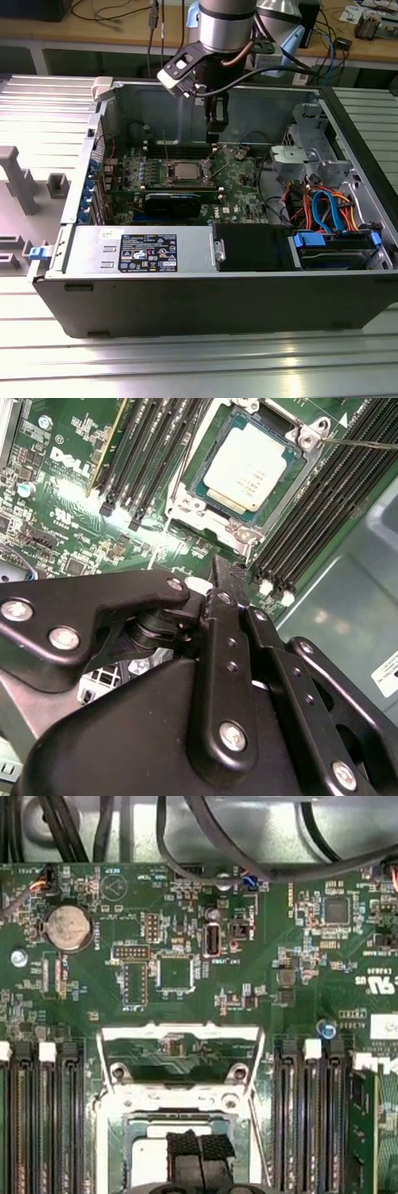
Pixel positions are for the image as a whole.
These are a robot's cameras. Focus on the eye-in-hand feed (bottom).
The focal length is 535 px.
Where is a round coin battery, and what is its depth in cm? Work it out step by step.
Position in the image: (69, 927)
Edges: (42, 928), (92, 928)
Size in pixels = 92 - 42 = 50 px
Real size ~ 2.3 cm
Distance from the camera = focal length * real size / size in pixels = 535 * 2.3 / 50 = 24.6 cm
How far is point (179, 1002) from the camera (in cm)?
24.7
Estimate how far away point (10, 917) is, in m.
0.25
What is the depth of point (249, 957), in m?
0.25
